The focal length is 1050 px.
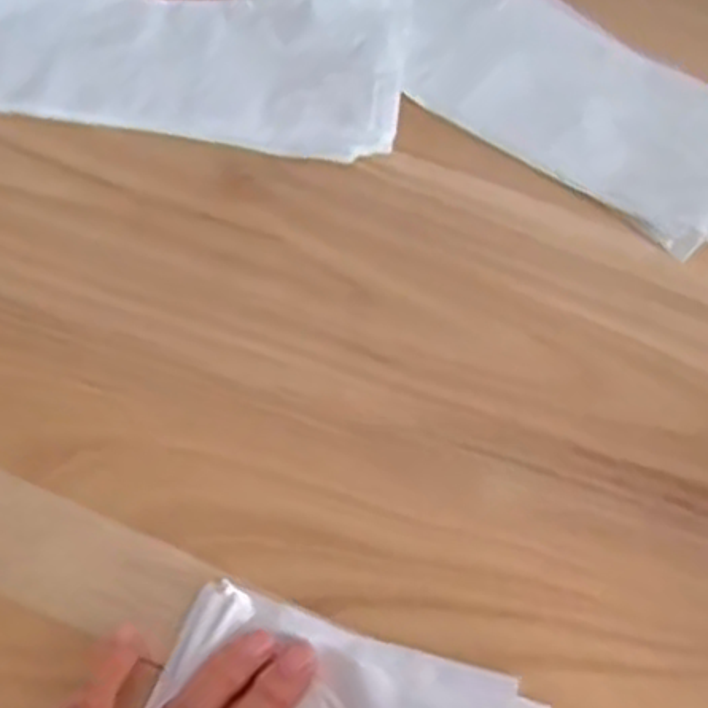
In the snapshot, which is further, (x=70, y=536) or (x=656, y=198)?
(x=656, y=198)

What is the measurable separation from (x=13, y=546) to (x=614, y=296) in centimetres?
27.6

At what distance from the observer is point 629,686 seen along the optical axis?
0.386 meters

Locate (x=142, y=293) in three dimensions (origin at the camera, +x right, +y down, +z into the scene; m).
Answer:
(-0.093, -0.026, 0.458)

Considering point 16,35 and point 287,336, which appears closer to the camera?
point 287,336

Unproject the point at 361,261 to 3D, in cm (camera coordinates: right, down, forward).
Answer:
(0.3, -4.1, 46.7)

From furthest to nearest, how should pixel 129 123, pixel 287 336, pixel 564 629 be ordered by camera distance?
pixel 129 123 > pixel 287 336 > pixel 564 629

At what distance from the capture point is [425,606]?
0.402 metres

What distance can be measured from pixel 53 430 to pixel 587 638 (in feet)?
0.755

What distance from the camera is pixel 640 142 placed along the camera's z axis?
0.493 metres

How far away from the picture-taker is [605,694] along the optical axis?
1.259 ft

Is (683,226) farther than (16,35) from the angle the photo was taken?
No

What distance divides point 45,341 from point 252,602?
0.496 feet

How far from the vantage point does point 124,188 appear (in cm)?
48.2

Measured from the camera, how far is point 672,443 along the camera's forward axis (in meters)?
0.433

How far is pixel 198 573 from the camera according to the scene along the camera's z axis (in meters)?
0.406

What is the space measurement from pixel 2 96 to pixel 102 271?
11.8 centimetres

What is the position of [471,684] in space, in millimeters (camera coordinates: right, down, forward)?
(42, 117, 368)

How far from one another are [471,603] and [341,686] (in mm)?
63

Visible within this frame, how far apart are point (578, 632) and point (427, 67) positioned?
275 mm

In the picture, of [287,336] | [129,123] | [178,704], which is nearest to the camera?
[178,704]

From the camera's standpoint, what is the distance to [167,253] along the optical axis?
466mm

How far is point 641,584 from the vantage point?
0.403 meters
